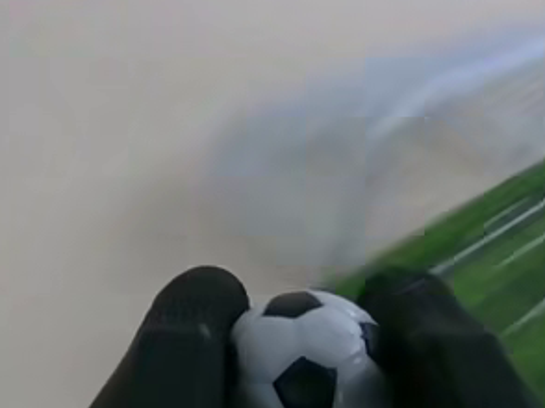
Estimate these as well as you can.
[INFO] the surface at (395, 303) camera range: 8.4 cm
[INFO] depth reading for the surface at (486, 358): 7.2 cm
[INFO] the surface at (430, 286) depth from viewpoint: 8.7 cm
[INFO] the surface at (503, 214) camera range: 23.3 cm
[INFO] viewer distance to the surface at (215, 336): 7.7 cm
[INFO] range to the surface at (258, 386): 7.8 cm
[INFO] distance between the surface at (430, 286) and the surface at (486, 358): 1.6 cm
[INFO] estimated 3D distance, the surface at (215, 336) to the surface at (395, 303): 2.1 cm
